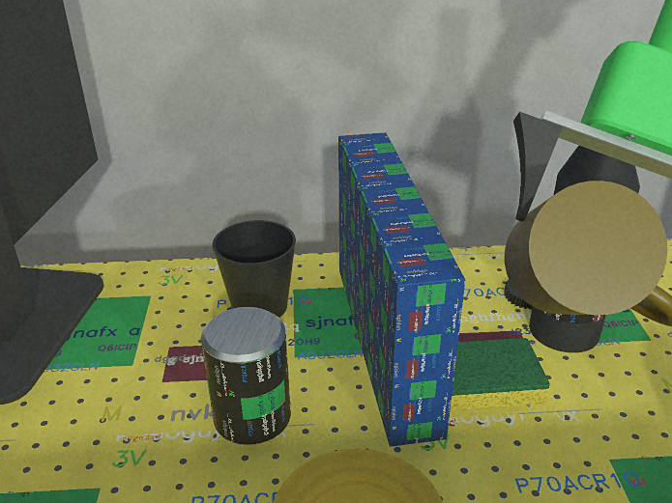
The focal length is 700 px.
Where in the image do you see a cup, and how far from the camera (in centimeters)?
(256, 277), 73.9 centimeters

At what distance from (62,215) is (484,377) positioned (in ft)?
2.717

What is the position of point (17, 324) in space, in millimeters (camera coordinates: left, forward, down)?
(350, 763, 81)

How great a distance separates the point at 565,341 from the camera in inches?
28.91

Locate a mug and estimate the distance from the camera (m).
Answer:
(593, 255), 0.378 m

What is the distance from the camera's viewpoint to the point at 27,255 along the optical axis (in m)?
1.235

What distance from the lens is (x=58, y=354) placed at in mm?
745

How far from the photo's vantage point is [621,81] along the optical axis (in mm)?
401

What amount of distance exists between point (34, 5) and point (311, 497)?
628mm

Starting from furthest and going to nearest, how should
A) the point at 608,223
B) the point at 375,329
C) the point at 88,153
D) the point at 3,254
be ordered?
the point at 88,153 > the point at 3,254 > the point at 375,329 > the point at 608,223

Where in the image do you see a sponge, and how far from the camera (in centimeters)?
[497, 375], 67.6 centimeters

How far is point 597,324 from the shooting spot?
0.727 metres

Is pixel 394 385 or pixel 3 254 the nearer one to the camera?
pixel 394 385

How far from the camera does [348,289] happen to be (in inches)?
31.69

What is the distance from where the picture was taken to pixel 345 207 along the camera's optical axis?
30.21 inches

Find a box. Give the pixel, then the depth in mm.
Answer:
(398,290), 537 mm

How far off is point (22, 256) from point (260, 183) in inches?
17.69

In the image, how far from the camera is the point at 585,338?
73.1cm

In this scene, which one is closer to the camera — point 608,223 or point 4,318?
point 608,223

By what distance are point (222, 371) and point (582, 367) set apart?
37.8cm

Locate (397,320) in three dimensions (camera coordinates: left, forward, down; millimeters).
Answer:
(-49, 553, 55)
